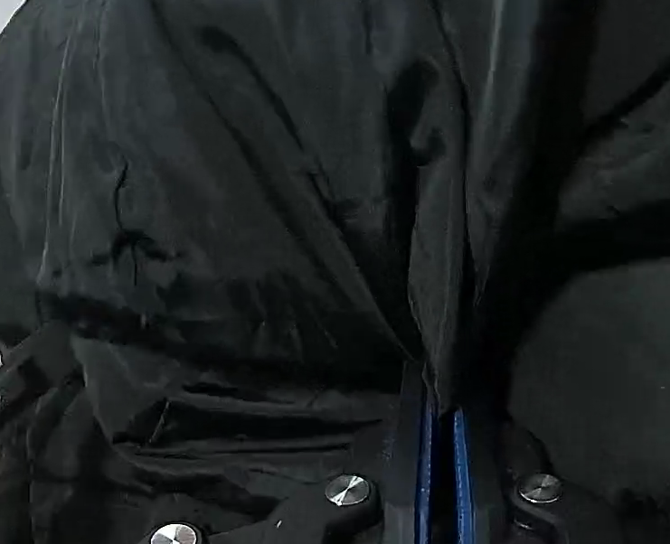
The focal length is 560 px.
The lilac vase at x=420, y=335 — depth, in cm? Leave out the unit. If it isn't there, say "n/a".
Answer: n/a
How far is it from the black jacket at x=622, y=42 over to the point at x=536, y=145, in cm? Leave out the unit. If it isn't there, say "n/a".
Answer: 2.8
